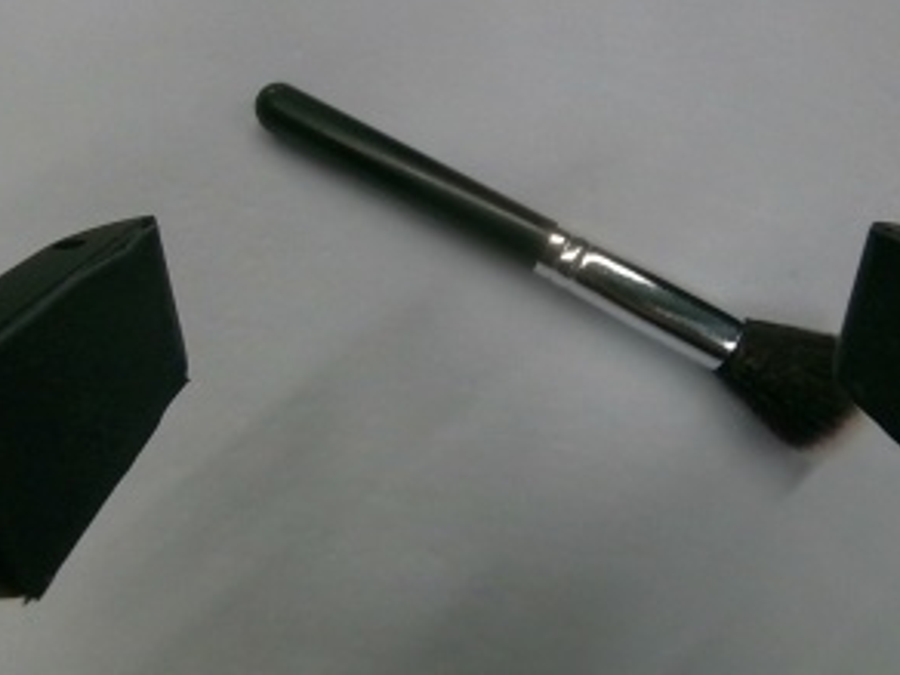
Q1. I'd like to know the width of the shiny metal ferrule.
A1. 1.2cm

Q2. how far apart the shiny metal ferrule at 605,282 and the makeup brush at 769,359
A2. 3.9cm

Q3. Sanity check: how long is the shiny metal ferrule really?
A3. 4.5cm

